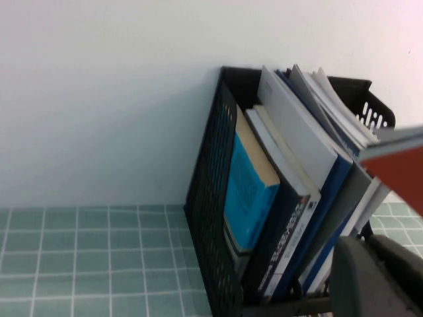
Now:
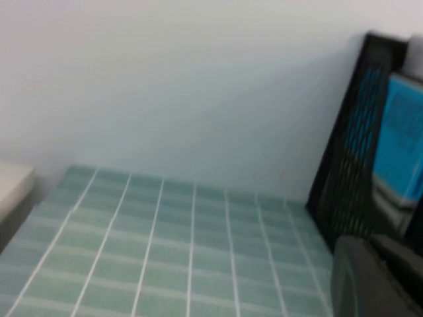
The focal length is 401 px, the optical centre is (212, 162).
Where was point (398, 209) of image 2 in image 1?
[237, 255]
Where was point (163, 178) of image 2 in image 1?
[45, 209]
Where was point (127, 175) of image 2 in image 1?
[7, 213]
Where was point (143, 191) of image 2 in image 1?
[24, 233]
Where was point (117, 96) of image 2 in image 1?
out of view
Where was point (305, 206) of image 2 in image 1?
[183, 207]
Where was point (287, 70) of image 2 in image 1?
[149, 106]
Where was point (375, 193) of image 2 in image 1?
[225, 231]
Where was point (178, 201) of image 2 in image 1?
[60, 236]
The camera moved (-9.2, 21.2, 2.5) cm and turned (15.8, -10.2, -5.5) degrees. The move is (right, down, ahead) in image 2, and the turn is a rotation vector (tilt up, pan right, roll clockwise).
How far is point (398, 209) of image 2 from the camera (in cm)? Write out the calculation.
In image 1: (237, 255)
Lens distortion: small
Corrected for the turn = (237, 255) rotated by (-15.8, 10.2, 5.5) degrees = (301, 394)
Parallax in y = 394 - 209 = 185 px
Pixels from centre = 394 - 162 = 232 px
Depth = (focal length · move down - pixels from centre · move ahead) / parallax = (401 · 21.2 - 232 · 2.5) / 185 = (8501.2 - 580) / 185 = 7921.2 / 185 = 42.8 cm
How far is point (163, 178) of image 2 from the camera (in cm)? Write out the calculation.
In image 1: (45, 209)
Lens distortion: small
Corrected for the turn = (45, 209) rotated by (-15.8, 10.2, 5.5) degrees = (107, 308)
Parallax in y = 308 - 178 = 130 px
Pixels from centre = 308 - 162 = 146 px
Depth = (focal length · move down - pixels from centre · move ahead) / parallax = (401 · 21.2 - 146 · 2.5) / 130 = (8501.2 - 365) / 130 = 8136.2 / 130 = 62.6 cm
